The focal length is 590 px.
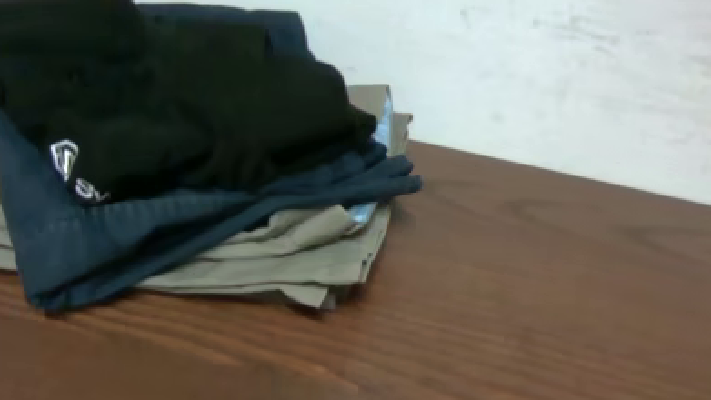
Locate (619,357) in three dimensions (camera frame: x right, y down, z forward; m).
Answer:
(0.170, 0.101, 0.355)

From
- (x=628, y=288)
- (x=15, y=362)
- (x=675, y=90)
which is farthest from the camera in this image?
(x=675, y=90)

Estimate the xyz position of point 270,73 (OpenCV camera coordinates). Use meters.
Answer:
(-0.056, -0.085, 0.423)

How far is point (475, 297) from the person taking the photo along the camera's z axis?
0.395 meters

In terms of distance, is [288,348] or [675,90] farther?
[675,90]

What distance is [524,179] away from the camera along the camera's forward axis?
56.8cm

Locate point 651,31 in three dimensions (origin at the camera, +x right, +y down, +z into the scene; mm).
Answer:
(268, -154, 510)

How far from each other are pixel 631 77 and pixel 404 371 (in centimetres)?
37.4

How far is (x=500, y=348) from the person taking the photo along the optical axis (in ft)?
1.158

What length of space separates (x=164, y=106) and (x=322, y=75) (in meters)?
0.116

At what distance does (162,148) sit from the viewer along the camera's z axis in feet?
1.148

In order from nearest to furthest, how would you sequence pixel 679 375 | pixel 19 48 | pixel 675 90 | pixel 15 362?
pixel 15 362 → pixel 679 375 → pixel 19 48 → pixel 675 90

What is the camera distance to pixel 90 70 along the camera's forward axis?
1.265ft

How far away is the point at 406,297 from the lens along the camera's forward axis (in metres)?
0.388

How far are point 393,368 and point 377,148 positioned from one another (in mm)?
178

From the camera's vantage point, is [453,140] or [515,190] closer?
[515,190]

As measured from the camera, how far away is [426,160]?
0.572 meters

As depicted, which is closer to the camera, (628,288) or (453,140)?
(628,288)

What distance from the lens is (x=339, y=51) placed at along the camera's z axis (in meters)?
0.586

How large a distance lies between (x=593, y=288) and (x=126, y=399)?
31.3cm

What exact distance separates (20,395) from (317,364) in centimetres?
13.8

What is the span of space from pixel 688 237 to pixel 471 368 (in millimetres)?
300

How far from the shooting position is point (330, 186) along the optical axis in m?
0.399
